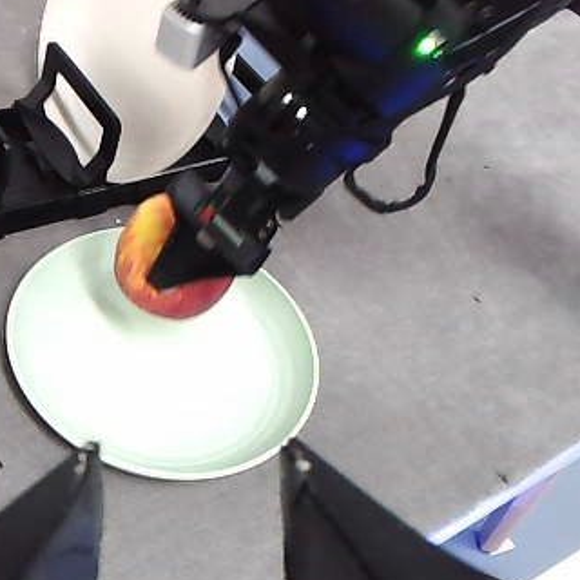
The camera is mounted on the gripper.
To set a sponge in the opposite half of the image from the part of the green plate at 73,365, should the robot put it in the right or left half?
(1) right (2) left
1

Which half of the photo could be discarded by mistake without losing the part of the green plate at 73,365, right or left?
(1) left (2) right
2

